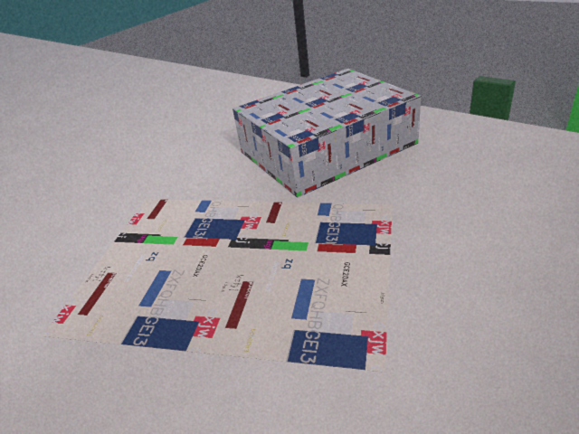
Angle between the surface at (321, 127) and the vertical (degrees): 90°
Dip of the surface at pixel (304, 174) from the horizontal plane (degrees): 90°
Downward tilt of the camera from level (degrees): 37°
